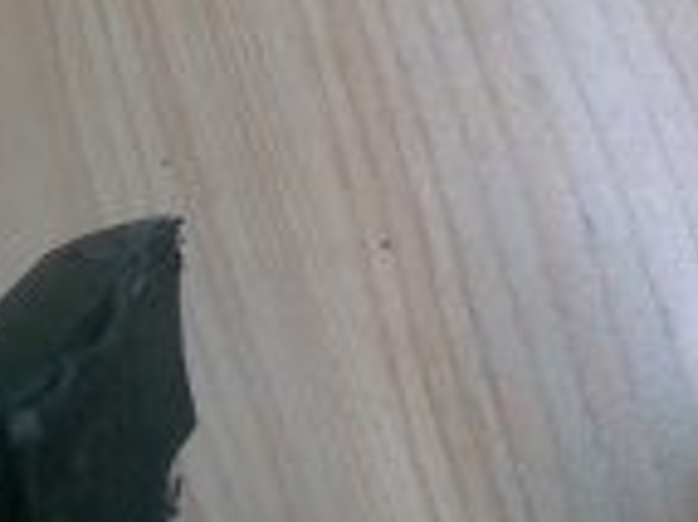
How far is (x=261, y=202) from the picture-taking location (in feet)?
0.544

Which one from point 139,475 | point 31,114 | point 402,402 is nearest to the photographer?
point 139,475

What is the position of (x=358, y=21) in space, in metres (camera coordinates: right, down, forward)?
(0.002, -0.040, 0.175)

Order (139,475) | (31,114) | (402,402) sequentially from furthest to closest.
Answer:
(31,114), (402,402), (139,475)

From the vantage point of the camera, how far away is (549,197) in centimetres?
15.9

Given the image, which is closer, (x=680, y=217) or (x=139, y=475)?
(x=139, y=475)

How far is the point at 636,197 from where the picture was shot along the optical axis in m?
0.156

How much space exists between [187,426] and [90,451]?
0.089ft

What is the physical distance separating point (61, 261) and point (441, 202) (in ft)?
0.252

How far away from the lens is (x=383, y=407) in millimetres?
151

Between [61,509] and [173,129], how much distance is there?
0.347 ft

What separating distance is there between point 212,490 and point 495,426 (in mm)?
40

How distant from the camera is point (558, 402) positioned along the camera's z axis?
0.148 m

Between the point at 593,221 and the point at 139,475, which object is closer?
the point at 139,475

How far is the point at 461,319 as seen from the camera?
0.154 m

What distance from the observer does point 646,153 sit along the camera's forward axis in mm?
159

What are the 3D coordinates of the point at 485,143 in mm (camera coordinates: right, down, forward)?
(22, -18, 163)

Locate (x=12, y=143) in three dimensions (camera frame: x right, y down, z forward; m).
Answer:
(-0.054, -0.019, 0.177)

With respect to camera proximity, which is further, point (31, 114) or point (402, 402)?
point (31, 114)

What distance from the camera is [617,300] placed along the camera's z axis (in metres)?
0.151

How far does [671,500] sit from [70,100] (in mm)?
113

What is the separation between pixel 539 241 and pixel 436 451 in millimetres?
35

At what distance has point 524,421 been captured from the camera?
14.7cm
